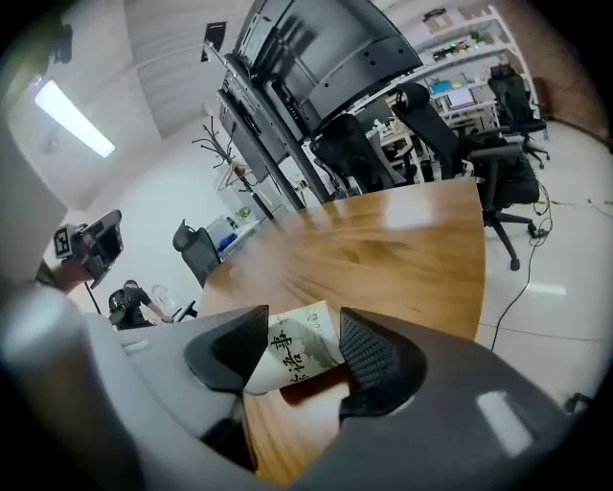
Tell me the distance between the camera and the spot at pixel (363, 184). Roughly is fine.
It's 944 mm away.

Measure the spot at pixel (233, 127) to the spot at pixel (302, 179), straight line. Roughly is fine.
~1110 mm

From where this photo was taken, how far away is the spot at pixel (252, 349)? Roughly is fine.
71 mm, roughly.

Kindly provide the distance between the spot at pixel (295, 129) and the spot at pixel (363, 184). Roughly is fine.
Best guess: 643 mm.

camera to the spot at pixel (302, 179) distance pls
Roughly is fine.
Roughly 1698 mm from the viewpoint.

